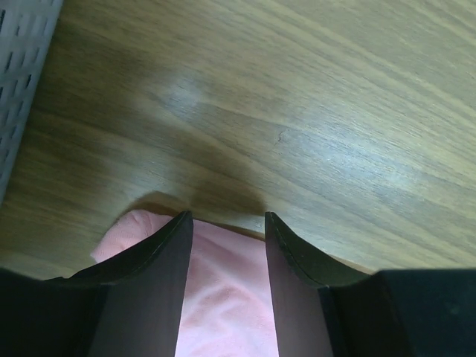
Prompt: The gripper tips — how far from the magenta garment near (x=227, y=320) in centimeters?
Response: About 6.8 cm

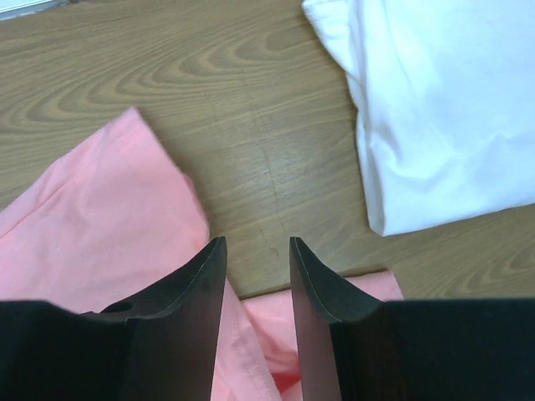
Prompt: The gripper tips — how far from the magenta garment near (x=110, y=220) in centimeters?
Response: About 13.6 cm

